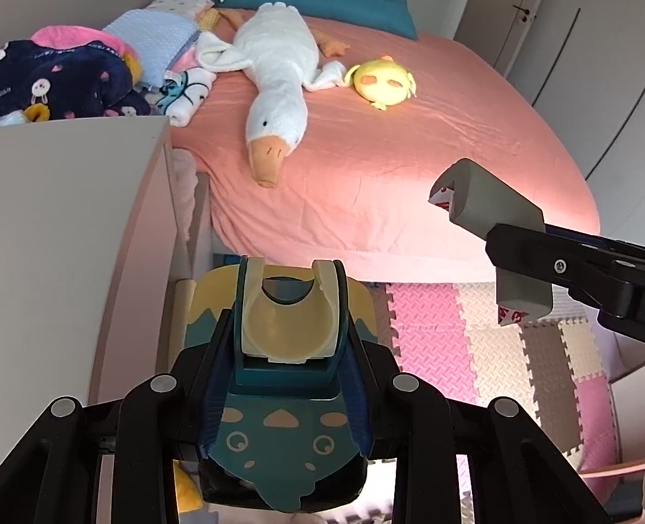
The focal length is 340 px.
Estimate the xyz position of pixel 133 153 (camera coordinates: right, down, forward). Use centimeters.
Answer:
(-17.4, -10.1, 26.7)

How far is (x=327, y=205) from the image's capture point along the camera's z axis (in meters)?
0.824

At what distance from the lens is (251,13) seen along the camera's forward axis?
128.6 centimetres

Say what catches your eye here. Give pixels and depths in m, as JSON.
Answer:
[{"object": "teal bolster", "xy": [324, 0], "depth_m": 1.385}, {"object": "big white goose plush", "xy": [277, 77], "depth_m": 0.764}, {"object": "salmon-pink sheet", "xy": [422, 159], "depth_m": 0.858}, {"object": "beige desk", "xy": [28, 236], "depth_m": 0.194}, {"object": "round yellow chick plush", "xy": [381, 82], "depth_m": 0.918}]

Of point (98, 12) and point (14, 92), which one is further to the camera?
point (98, 12)

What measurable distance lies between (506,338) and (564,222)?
0.484m

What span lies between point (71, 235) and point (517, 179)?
1131 millimetres

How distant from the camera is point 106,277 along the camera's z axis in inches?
7.80

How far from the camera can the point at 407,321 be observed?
1.105 m

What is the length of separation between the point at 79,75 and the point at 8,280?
0.412 meters

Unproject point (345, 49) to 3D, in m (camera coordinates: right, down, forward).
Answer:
(0.108, -0.819, 1.125)

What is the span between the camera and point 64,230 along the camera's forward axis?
207 mm

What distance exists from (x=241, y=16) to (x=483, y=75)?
1262mm

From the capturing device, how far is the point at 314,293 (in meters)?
0.096

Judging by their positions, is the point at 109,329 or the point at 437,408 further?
the point at 109,329

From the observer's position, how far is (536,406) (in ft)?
3.289

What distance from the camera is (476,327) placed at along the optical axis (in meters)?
1.149

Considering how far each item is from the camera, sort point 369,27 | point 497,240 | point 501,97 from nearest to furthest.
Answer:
point 497,240 < point 501,97 < point 369,27
